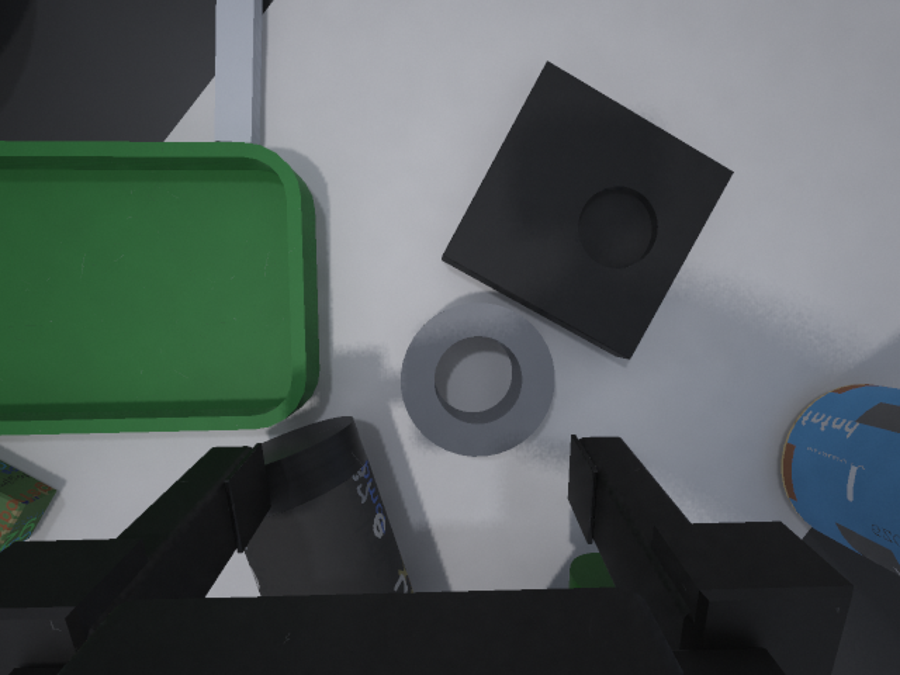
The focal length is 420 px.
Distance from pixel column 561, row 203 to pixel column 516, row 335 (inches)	2.1
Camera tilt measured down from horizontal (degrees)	86
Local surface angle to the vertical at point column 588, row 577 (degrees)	0
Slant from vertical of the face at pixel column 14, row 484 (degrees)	0
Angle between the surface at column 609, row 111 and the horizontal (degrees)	0
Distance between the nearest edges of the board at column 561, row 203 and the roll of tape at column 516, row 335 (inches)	0.2
